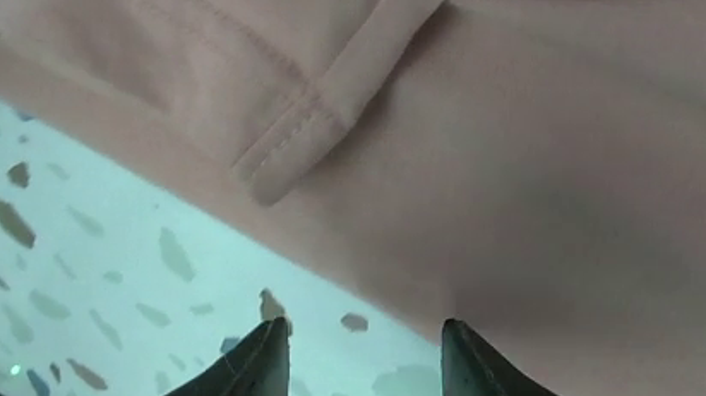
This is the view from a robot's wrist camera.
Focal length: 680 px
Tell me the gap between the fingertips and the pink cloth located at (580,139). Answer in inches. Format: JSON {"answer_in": 2.4}
